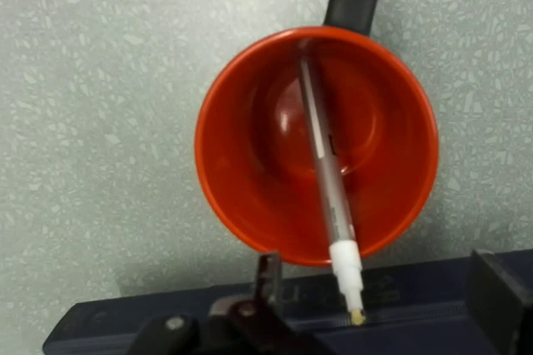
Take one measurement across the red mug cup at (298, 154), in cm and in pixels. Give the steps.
True size ≈ 8.5 cm
Edge pixels: (209, 202), (422, 89)
Apparent size = √((422 − 209)² + (202 − 89)²) = 241 px
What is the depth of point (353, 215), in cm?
20.3
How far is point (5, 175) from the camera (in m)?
0.275
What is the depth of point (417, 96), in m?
0.151
